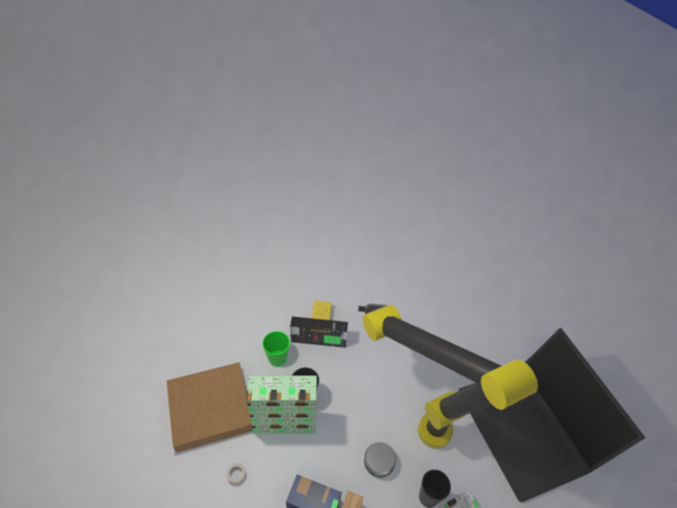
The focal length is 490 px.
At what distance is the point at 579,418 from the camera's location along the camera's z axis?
134.7 cm

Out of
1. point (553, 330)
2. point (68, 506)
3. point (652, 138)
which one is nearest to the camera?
point (68, 506)

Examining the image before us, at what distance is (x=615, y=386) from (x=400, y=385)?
66.5cm

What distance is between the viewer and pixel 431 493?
1.280m

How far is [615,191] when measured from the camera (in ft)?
6.948

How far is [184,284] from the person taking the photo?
1.697 metres

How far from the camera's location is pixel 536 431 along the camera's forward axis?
139.2cm

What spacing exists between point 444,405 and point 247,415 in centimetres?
53.7

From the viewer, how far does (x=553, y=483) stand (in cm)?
130.1

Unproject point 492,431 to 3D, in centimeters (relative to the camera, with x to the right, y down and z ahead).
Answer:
(43.4, 50.1, 138.7)

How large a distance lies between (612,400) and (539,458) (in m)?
0.253

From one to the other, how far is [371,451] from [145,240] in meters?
1.114

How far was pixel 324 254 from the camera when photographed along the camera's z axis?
5.948 ft

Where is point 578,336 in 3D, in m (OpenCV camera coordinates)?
(0.793, 0.273, 1.623)

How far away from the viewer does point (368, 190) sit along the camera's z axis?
2058 millimetres

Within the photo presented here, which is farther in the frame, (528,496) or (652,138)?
(652,138)

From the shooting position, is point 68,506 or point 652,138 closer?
point 68,506

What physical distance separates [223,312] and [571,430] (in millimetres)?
1102

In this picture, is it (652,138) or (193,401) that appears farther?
(652,138)

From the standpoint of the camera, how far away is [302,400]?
121.1 centimetres

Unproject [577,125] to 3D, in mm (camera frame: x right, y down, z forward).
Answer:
(1188, -637, 2440)

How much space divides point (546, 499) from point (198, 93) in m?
2.266

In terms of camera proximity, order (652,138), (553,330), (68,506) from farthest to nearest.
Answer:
(652,138)
(553,330)
(68,506)
